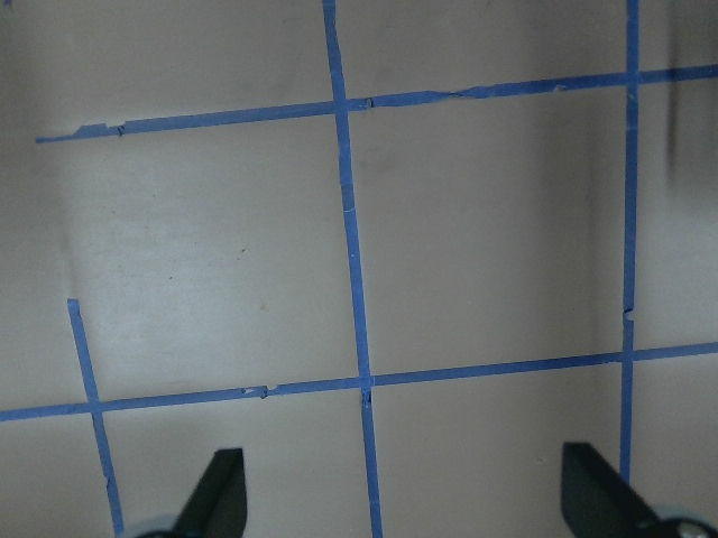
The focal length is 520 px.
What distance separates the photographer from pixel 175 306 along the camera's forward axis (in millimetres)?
456

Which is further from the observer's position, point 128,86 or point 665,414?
point 665,414

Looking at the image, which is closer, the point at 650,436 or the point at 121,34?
the point at 121,34

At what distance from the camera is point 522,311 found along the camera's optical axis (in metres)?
0.462

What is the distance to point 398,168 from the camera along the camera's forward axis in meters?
0.435

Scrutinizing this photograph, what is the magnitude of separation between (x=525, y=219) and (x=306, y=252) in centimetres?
18.9

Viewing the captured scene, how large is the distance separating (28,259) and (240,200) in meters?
0.190

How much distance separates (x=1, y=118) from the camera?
42.1 centimetres

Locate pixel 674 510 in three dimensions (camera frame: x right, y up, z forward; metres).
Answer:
(0.308, -0.237, 0.508)

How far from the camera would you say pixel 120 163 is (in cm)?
43.0

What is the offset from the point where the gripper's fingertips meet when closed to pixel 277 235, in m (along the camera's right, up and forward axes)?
(-0.083, 0.086, 0.285)

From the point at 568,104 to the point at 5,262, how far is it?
492 millimetres

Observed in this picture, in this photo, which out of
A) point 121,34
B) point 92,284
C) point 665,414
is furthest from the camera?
point 665,414

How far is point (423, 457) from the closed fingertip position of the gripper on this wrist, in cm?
35.5

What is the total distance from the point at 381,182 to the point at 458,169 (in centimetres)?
6.4

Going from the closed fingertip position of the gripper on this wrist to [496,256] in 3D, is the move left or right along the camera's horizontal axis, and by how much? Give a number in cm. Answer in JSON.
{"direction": "right", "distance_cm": 10.5}

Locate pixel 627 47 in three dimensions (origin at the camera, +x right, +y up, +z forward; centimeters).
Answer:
(21.4, 17.8, 41.8)

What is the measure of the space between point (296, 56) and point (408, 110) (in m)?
0.099

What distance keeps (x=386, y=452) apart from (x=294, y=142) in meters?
0.293

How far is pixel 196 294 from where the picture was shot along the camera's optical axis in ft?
1.490

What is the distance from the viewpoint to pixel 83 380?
46.8 cm

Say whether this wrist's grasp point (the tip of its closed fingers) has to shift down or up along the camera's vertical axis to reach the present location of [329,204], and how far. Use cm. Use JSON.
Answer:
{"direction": "up", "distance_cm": 11.2}

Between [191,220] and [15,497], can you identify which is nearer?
[191,220]

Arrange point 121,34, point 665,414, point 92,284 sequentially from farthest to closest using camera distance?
point 665,414 > point 92,284 > point 121,34

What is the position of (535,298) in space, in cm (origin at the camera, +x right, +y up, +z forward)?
(15.4, -2.6, 46.0)

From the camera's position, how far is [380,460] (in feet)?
1.609

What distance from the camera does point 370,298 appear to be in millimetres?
458
